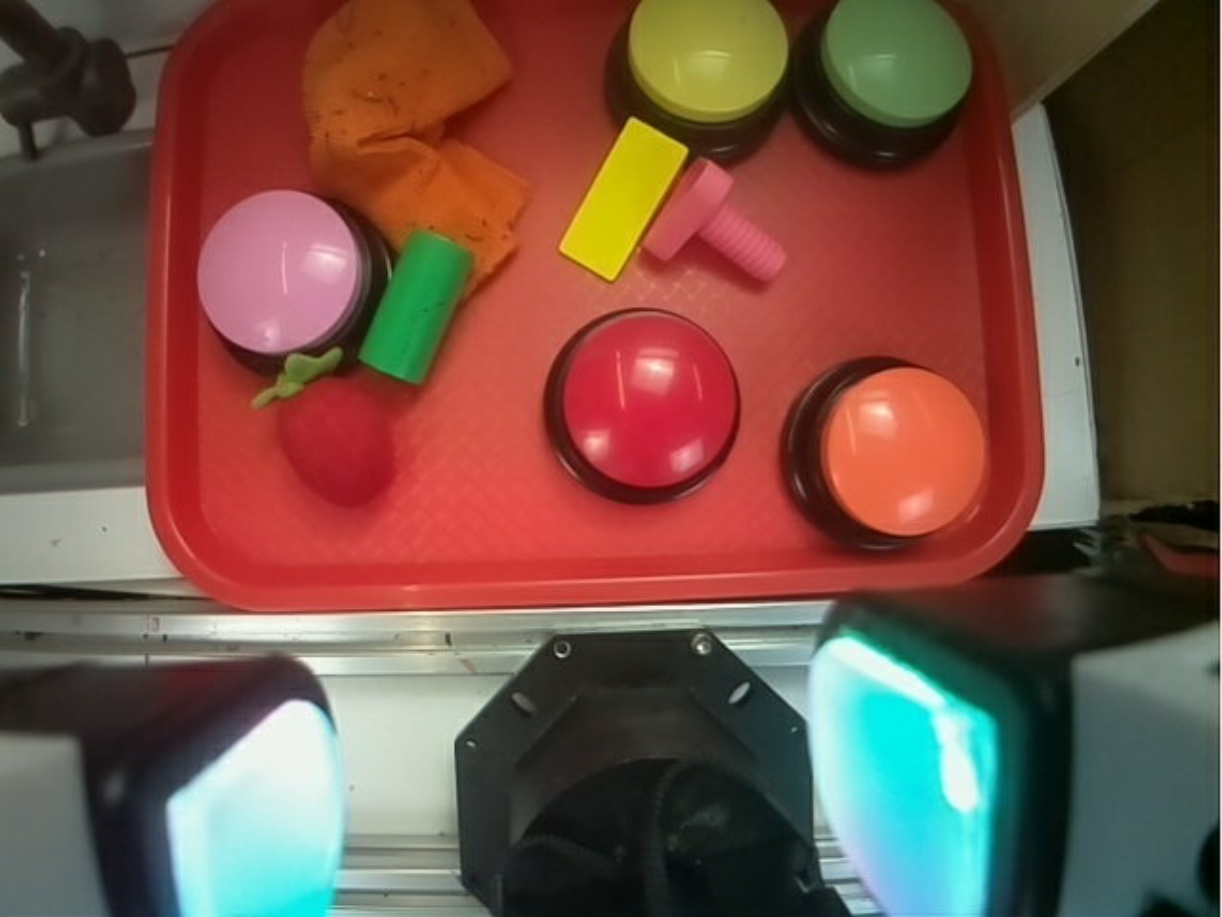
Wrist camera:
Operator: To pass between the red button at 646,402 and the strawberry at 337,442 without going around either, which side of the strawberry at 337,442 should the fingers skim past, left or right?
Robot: right
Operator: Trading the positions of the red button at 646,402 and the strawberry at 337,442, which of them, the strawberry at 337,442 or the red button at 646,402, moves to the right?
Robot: the strawberry
